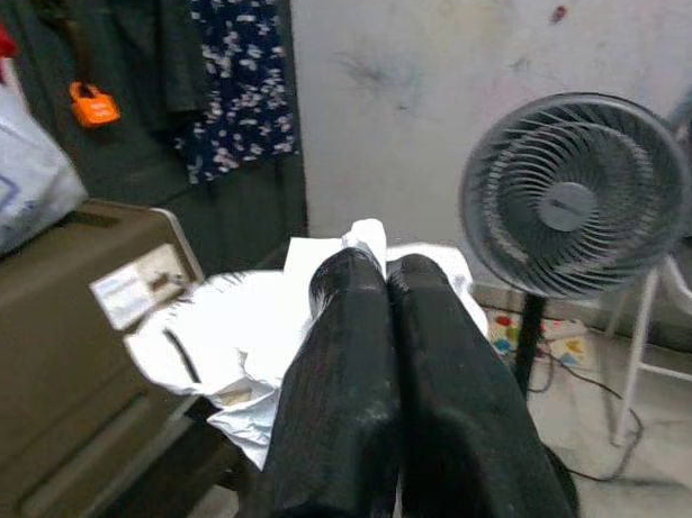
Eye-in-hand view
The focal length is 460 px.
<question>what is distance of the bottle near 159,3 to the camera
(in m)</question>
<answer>Not in view</answer>
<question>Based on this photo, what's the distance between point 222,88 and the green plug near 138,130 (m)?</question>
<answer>Not in the image</answer>
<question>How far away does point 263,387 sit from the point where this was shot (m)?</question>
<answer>0.111</answer>
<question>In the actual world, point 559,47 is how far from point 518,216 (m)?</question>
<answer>0.720</answer>
